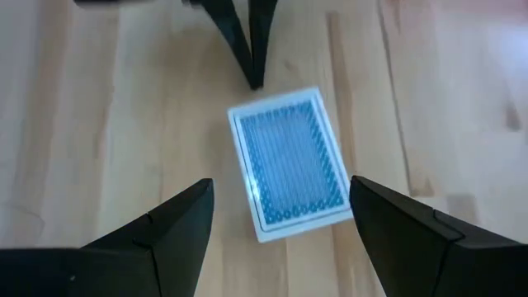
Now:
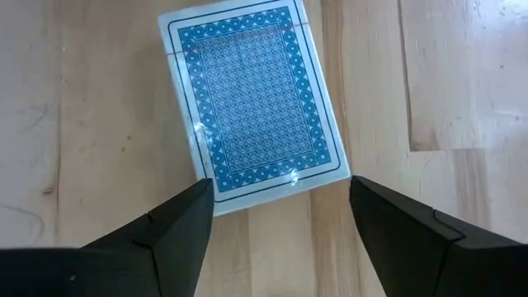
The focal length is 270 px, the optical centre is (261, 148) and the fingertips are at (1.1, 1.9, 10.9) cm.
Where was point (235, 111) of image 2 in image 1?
[277, 170]
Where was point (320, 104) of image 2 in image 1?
[335, 164]
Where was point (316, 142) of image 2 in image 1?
[333, 190]
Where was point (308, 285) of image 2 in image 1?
out of view
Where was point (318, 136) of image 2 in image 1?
[334, 186]
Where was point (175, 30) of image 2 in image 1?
[238, 118]
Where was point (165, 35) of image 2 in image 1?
[233, 122]
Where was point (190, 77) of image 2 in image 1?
[247, 147]
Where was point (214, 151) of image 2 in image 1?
[263, 197]
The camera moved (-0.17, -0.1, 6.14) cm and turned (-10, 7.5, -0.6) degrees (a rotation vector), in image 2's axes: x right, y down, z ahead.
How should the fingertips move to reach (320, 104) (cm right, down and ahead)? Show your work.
Same point in image 1: (335, 164)
Lens distortion: small
Without the rotation = (335, 164) rotated by (10, -7.5, 0.6) degrees = (298, 117)
Parallax in x = 298 - 320 = -22 px
Pixels from centre = 298 - 261 = 37 px
Depth = (focal length * move right - pixels from centre * move ahead) / parallax = (270 * (-0.17) - 37 * 6.14) / (-22) = (-45.9 - 227.18) / (-22) = -273.08 / (-22) = 12.4 cm
Right of the camera = (x - centre x) * depth / focal length = (320 - 261) * 12.4 / 270 = 2.7 cm
Down from the camera = (y - centre y) * depth / focal length = (104 - 148) * 12.4 / 270 = -2.0 cm
From the fingertips = (right, down, depth) - fingertips = (2.7, -2.0, 12.4) - (1.1, 1.9, 10.9) = (1.6, -3.9, 1.5) cm
Between the fingers? no
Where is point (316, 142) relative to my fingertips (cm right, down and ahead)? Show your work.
Same point in image 1: (333, 190)
Lens distortion: small
Without the rotation = (333, 190) rotated by (10, -7.5, 0.6) degrees = (295, 143)
Parallax in x = 295 - 316 = -21 px
Pixels from centre = 295 - 261 = 34 px
Depth = (focal length * move right - pixels from centre * move ahead) / parallax = (270 * (-0.17) - 34 * 6.14) / (-21) = (-45.9 - 208.76) / (-21) = -254.66 / (-21) = 12.1 cm
Right of the camera = (x - centre x) * depth / focal length = (316 - 261) * 12.1 / 270 = 2.5 cm
Down from the camera = (y - centre y) * depth / focal length = (142 - 148) * 12.1 / 270 = -0.3 cm
From the fingertips = (right, down, depth) - fingertips = (2.5, -0.3, 12.1) - (1.1, 1.9, 10.9) = (1.4, -2.2, 1.2) cm
Between the fingers? no
